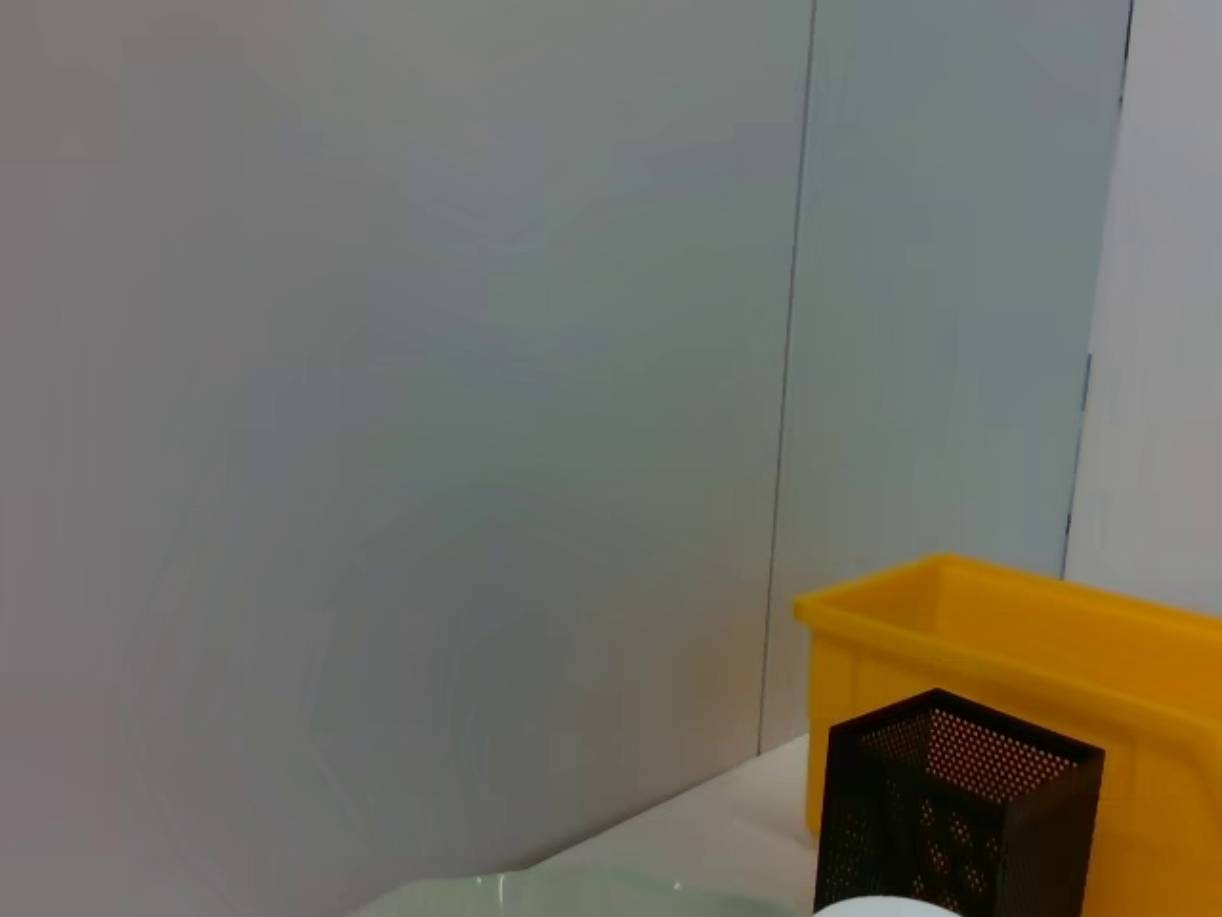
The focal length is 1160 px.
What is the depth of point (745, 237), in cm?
58.2
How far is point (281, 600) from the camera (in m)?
0.425
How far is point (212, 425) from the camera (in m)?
0.395
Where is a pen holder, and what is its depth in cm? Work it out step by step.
Position in the image: (955, 812)
Edges: (824, 796), (1094, 816)
Size in the image = √((1094 − 824)² + (816 − 796)²) = 271 px
Actual size ≈ 9.6 cm
Distance = focal length × actual size / size in the image = 1160 × 9.6 / 271 = 41.1 cm
